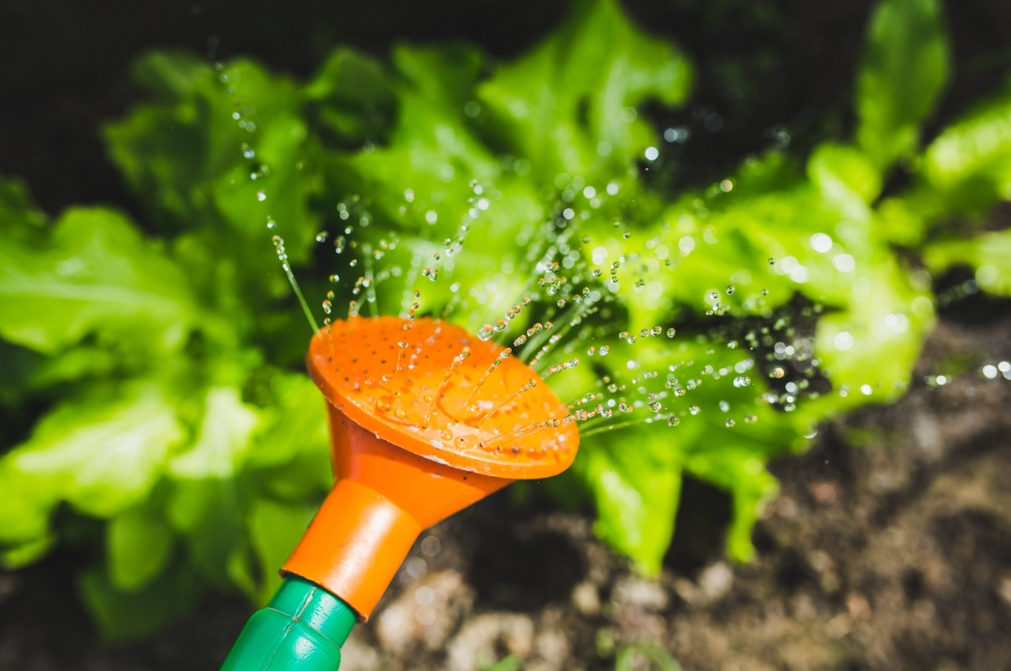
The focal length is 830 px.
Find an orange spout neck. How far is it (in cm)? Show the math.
Pixel: (377, 513)
Edges: (312, 580), (428, 459)
Size in the image = √((428 − 312)² + (580 − 459)²) = 168 px
Real size ≈ 5.2 cm
Distance from the camera = focal length × real size ÷ size in the image = 830 × 5.2 ÷ 168 = 25.7 cm
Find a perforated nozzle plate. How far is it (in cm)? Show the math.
Pixel: (444, 397)
Edges: (312, 342), (576, 450)
Size in the image = √((576 − 312)² + (450 − 342)²) = 285 px
Real size ≈ 8.6 cm
Distance from the camera = focal length × real size ÷ size in the image = 830 × 8.6 ÷ 285 = 25.0 cm
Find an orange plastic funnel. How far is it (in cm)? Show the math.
Pixel: (417, 443)
Edges: (306, 578), (497, 345)
Size in the image = √((497 − 306)² + (578 − 345)²) = 301 px
Real size ≈ 9.3 cm
Distance from the camera = focal length × real size ÷ size in the image = 830 × 9.3 ÷ 301 = 25.6 cm
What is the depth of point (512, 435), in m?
0.248
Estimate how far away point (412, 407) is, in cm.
24.4
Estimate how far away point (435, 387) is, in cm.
25.2
